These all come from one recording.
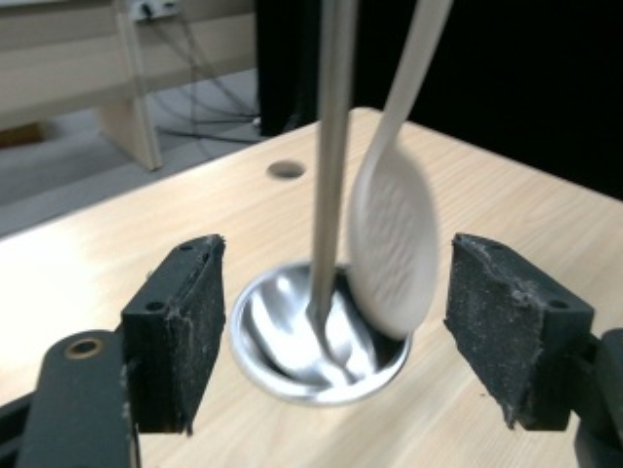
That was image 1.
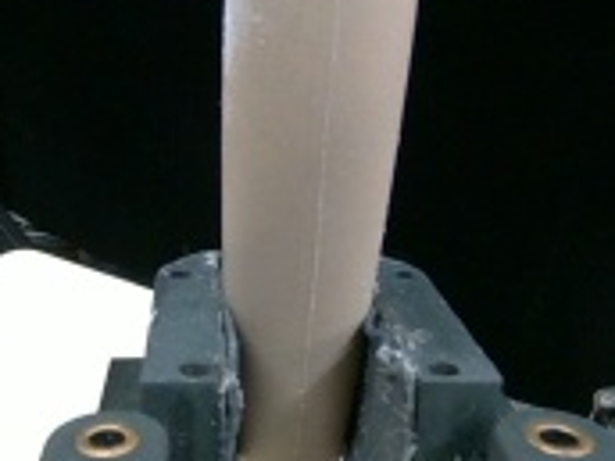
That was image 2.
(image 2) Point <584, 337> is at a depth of one hundred twenty-one centimetres.
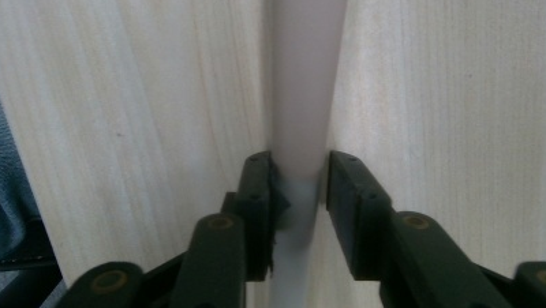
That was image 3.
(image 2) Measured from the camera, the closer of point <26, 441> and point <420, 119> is point <26, 441>.
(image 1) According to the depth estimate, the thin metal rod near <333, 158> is twenty-five centimetres from the camera.
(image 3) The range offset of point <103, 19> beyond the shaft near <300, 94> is two centimetres.
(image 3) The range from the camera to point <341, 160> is nine centimetres.
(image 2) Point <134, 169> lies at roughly one hundred thirty-nine centimetres from the camera.
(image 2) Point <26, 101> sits one hundred forty-one centimetres from the camera.
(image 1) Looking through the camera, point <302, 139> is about sixty-two centimetres away.
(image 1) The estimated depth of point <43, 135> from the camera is two hundred two centimetres.
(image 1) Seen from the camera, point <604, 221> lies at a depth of forty-nine centimetres.
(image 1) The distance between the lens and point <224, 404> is twenty-nine centimetres.
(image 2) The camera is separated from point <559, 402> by one hundred twenty-seven centimetres.
